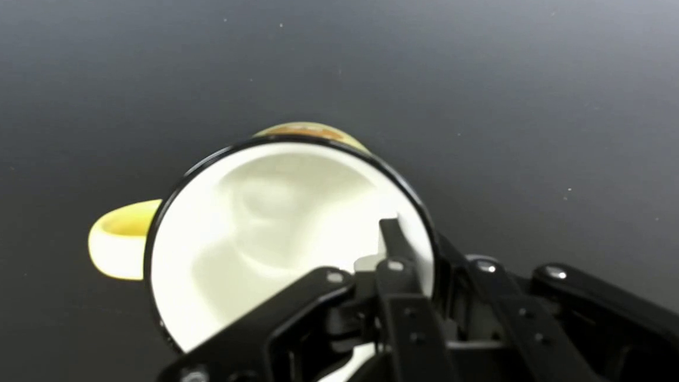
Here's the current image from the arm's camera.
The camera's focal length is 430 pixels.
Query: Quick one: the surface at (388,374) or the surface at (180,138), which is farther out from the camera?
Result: the surface at (180,138)
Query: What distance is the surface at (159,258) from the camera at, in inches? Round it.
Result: around 6 in
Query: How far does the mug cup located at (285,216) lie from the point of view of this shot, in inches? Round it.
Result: around 7 in
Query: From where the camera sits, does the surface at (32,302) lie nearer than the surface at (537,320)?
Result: no
